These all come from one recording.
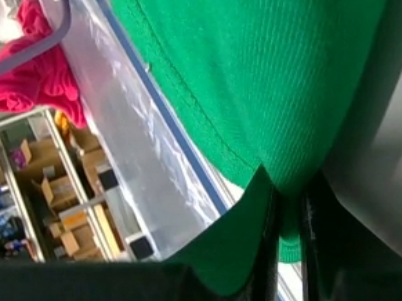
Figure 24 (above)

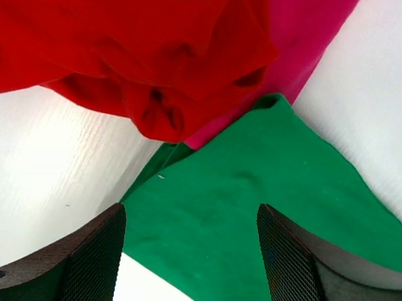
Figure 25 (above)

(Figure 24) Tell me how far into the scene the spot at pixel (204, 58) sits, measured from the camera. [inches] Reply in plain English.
Its depth is about 5.9 inches.

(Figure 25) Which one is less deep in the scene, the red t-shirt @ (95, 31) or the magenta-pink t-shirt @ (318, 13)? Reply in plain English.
The nearer one is the red t-shirt.

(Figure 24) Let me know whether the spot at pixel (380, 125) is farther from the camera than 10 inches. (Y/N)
N

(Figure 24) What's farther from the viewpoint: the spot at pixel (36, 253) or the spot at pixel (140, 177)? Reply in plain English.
the spot at pixel (36, 253)

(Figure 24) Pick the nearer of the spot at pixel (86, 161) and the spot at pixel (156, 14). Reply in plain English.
Looks like the spot at pixel (156, 14).

